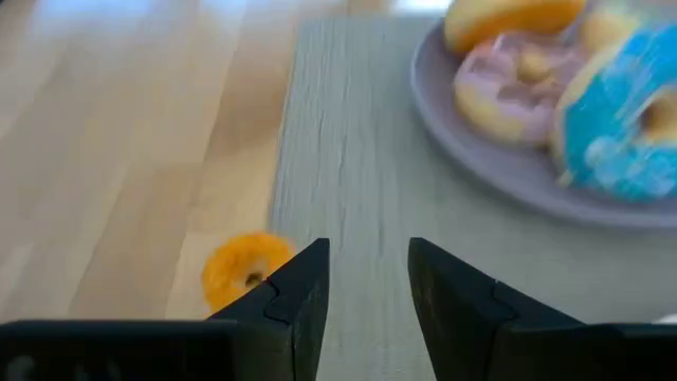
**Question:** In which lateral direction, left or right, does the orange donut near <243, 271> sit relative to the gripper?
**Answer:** left

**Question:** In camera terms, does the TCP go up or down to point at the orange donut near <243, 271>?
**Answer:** down

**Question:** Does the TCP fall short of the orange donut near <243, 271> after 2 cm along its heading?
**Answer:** Yes.

